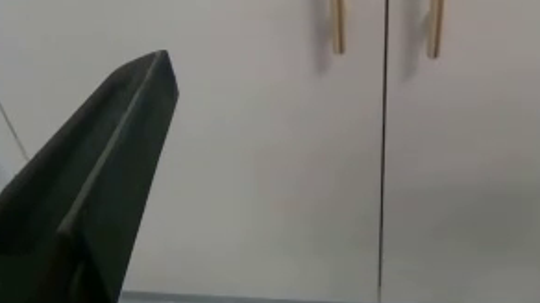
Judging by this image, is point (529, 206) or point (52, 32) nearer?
point (52, 32)

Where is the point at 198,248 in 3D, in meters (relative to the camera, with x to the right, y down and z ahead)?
(-0.087, 0.122, 0.796)

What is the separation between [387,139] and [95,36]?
0.975 ft

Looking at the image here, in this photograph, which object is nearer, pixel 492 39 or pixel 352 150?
pixel 492 39

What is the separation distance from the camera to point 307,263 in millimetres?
793

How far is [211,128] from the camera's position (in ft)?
2.077

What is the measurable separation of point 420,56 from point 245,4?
163mm

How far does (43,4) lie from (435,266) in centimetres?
54.0

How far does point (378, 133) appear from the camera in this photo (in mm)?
604

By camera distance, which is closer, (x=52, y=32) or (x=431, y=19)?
(x=431, y=19)

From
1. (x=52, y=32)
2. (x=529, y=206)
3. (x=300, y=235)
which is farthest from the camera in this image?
(x=300, y=235)

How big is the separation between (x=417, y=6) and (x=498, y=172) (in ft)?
0.765

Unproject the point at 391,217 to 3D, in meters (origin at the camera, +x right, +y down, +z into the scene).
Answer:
(0.143, 0.077, 0.701)

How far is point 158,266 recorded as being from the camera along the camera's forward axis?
0.839 meters

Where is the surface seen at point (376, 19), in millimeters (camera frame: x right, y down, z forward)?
(92, -114, 503)

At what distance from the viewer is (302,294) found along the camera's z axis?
84.9cm

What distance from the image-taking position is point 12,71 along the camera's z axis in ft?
2.021

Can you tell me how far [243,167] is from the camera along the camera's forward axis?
2.197 feet

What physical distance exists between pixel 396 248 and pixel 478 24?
0.343 metres

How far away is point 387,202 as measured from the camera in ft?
2.237

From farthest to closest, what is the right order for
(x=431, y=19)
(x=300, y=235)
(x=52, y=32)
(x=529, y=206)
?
(x=300, y=235) → (x=529, y=206) → (x=52, y=32) → (x=431, y=19)

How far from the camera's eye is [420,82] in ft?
1.794

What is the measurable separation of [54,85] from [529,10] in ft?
1.498
